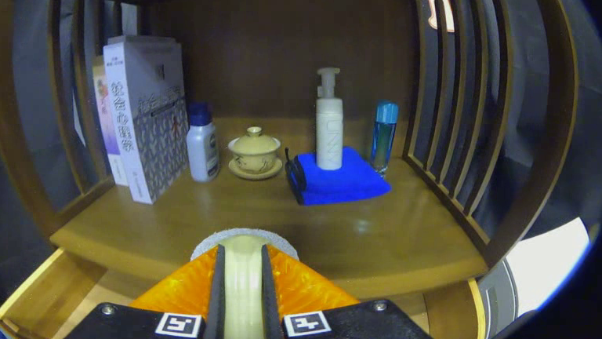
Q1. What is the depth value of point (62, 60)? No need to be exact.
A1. 19cm

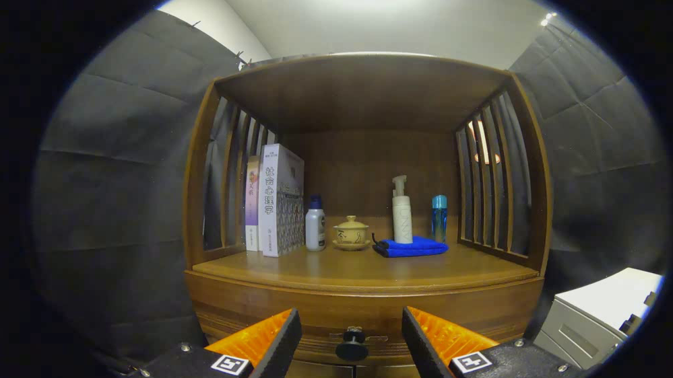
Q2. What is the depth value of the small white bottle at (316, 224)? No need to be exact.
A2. 46cm

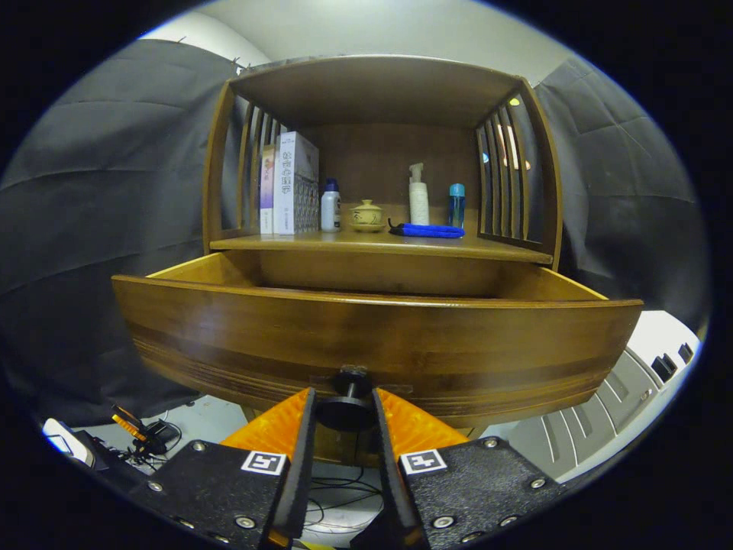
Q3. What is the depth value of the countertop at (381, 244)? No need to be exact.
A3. 32cm

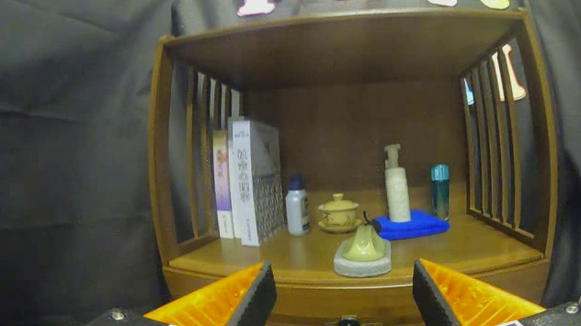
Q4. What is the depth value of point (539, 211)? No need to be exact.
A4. 29cm

